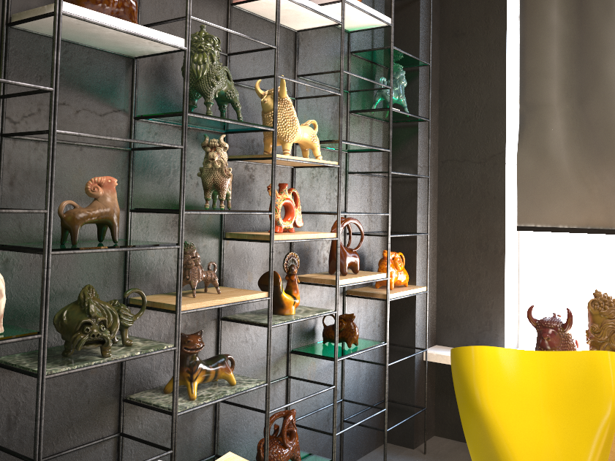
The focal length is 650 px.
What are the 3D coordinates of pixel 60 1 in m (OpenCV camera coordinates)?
(-0.69, -0.64, 1.76)

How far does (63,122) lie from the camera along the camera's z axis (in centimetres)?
210

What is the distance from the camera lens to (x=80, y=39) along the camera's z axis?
81.3 inches

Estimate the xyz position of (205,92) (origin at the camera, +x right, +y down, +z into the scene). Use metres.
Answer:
(-0.38, -0.51, 2.35)

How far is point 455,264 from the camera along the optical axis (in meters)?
4.07

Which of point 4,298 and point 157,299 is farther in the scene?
point 157,299

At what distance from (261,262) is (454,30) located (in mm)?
2110

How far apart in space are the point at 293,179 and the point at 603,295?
1.54m

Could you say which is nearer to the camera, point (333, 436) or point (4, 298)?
point (4, 298)

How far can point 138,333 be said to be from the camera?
2410 millimetres

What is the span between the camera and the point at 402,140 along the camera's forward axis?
3935 millimetres

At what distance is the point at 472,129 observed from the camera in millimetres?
3987

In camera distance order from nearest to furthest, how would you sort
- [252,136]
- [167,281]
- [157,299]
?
[157,299]
[167,281]
[252,136]

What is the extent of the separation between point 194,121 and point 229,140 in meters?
0.36

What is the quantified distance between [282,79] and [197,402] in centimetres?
131

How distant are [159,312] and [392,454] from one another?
6.52ft

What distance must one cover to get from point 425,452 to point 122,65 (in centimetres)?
280

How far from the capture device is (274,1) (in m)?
2.66

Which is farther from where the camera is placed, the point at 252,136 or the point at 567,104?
the point at 567,104

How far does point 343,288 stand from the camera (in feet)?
11.7

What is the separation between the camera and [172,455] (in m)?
2.21

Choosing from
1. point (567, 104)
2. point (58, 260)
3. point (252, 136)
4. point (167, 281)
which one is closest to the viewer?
point (58, 260)

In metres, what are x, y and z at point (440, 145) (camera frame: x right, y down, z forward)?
(0.85, -0.55, 4.11)
